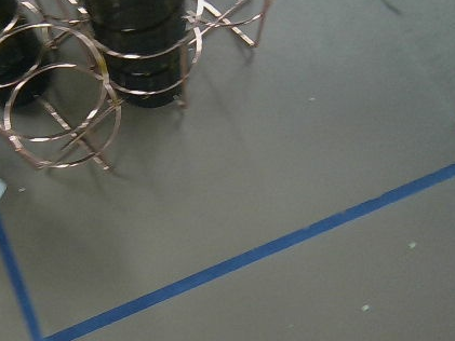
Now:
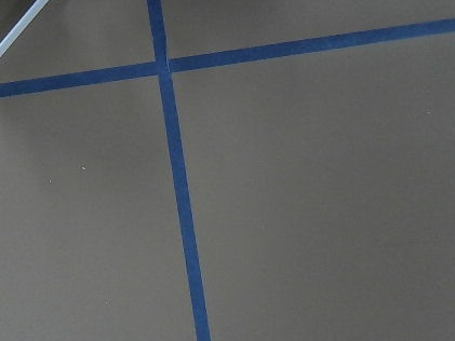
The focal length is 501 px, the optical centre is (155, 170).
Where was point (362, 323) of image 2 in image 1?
out of view
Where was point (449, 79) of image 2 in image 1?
[297, 290]
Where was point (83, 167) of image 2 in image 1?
out of view
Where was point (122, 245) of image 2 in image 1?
out of view
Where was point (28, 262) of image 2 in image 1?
out of view
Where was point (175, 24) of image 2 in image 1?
[44, 305]
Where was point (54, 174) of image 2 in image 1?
out of view
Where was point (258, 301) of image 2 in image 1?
out of view
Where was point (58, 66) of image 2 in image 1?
out of view
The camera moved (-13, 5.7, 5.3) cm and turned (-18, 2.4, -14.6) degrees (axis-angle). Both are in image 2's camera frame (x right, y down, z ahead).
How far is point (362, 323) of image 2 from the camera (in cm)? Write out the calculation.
In image 1: out of view, so can't triangulate
Depth by eye ~ 37.5 cm
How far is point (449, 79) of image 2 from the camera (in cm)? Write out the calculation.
In image 1: (297, 290)
Lens distortion: small
Corrected for the turn = (297, 290) rotated by (18, -2.4, 14.6) degrees = (257, 159)
Disparity in x = 257 - 449 = -192 px
Pixels from centre = 257 - 155 = 102 px
Depth = (focal length * move right - pixels from centre * move ahead) / disparity = (501 * (-13) - 102 * 5.3) / (-192) = (-6513 - 540.6) / (-192) = -7053.6 / (-192) = 36.7 cm
